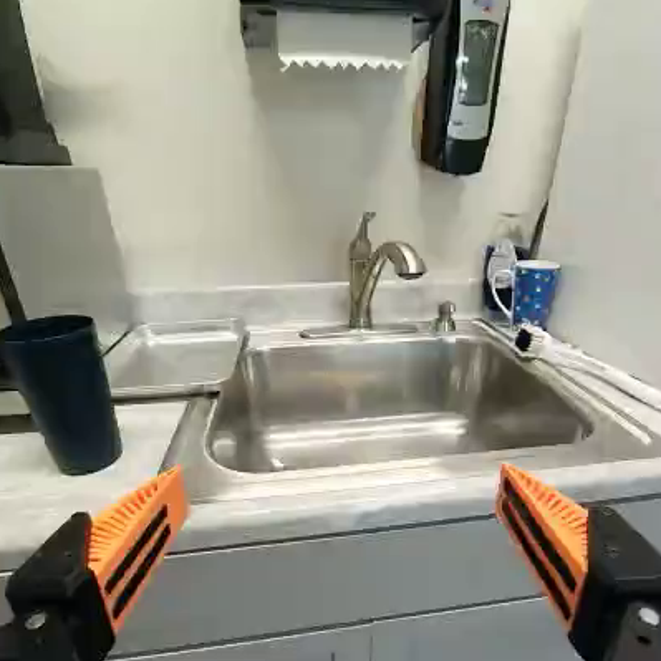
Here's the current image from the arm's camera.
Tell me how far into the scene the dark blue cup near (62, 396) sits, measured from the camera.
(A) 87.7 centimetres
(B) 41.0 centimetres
B

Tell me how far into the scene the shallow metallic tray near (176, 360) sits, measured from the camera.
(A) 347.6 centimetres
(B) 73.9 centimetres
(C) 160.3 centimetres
B

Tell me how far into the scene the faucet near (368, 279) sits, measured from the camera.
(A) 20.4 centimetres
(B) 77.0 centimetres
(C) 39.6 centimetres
B

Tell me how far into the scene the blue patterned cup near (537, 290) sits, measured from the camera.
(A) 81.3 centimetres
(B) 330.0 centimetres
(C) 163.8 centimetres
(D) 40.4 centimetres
A

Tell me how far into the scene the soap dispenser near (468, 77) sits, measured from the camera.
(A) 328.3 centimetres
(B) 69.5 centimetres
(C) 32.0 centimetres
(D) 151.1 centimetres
B

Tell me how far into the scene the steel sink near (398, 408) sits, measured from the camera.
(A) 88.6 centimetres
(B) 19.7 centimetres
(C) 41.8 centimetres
A

